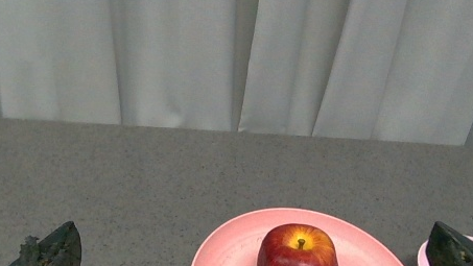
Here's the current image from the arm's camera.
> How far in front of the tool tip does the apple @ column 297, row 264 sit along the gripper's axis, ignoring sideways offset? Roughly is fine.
8 in
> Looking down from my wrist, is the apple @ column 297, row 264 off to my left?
No
